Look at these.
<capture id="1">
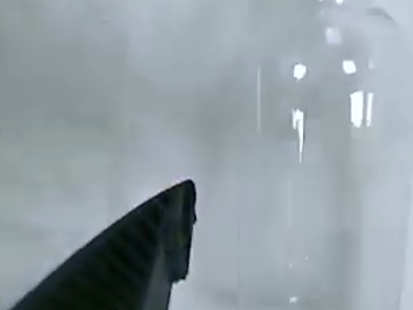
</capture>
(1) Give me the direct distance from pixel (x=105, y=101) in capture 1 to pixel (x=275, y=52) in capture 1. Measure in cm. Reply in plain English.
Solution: Straight-line distance, pixel (x=105, y=101) in capture 1 to pixel (x=275, y=52) in capture 1: 4.9 cm.
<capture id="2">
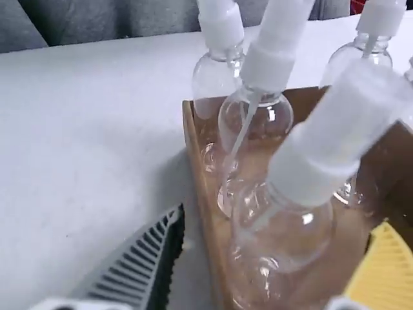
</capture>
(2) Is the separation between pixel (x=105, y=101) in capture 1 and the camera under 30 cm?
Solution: Yes.
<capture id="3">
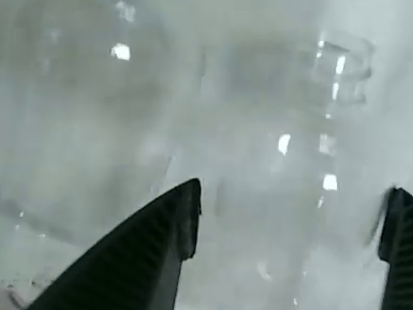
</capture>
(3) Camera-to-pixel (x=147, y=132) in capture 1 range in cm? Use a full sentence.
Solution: Measured from the camera, pixel (x=147, y=132) in capture 1 is 17.3 cm away.
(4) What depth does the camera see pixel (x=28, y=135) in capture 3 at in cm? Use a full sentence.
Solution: The distance between the camera and pixel (x=28, y=135) in capture 3 comes out to 15.4 cm.
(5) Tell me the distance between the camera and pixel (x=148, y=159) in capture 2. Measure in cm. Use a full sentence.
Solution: Pixel (x=148, y=159) in capture 2 lies at roughly 24.2 cm from the camera.
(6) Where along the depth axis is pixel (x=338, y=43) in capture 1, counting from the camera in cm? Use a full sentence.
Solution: Along the camera's viewing axis, pixel (x=338, y=43) in capture 1 is 16.2 cm out.
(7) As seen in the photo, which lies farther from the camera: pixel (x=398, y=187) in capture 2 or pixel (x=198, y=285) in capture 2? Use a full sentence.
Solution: Out of pixel (x=398, y=187) in capture 2 and pixel (x=198, y=285) in capture 2, the one further from the camera is pixel (x=398, y=187) in capture 2.
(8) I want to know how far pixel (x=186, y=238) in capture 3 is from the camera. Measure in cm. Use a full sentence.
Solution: The distance from the camera to pixel (x=186, y=238) in capture 3 is 13.0 cm.
